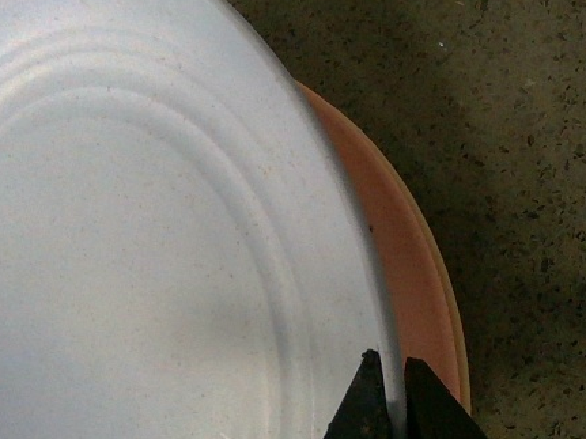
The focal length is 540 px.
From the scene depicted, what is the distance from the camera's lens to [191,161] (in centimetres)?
13.7

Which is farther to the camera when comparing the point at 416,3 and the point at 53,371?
the point at 416,3

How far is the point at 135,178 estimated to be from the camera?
14.4 cm

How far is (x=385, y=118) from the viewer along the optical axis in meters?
0.18

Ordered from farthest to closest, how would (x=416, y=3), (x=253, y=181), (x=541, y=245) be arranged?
(x=416, y=3)
(x=541, y=245)
(x=253, y=181)

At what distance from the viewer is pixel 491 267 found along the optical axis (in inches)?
6.01

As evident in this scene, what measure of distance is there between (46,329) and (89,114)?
0.200ft

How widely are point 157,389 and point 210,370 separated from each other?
0.055 feet

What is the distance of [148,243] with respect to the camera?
14.0cm

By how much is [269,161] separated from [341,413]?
0.06 metres

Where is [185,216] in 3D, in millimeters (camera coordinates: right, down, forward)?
(-26, -1, 136)

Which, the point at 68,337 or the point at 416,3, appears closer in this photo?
the point at 68,337

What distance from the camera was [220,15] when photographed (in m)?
0.11

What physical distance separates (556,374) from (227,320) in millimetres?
90

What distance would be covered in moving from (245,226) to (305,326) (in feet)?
0.09

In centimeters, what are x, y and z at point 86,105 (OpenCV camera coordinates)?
(-5.6, -3.1, 15.4)

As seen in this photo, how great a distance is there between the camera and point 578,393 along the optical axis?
0.447 feet

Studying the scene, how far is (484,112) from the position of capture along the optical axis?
0.530ft

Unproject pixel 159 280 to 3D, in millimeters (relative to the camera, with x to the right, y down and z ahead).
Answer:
(-33, 16, 138)

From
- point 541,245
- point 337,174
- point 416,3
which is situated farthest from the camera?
point 416,3

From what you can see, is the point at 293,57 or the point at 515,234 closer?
the point at 515,234

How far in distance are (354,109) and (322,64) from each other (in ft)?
0.07

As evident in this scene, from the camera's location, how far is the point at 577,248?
0.468 feet
